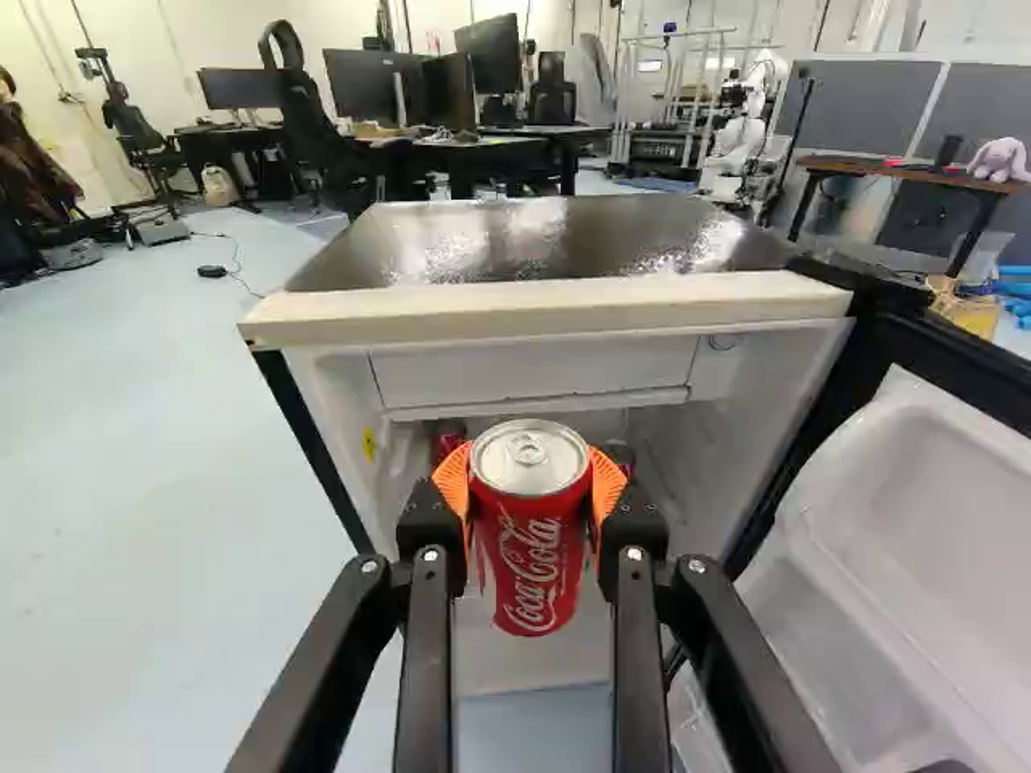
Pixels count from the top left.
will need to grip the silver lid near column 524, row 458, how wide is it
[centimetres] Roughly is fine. About 5 cm
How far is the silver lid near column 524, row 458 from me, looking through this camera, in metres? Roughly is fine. About 0.17 m
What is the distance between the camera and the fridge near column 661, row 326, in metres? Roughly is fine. About 0.28 m
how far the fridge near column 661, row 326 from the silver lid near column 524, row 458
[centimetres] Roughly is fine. About 16 cm
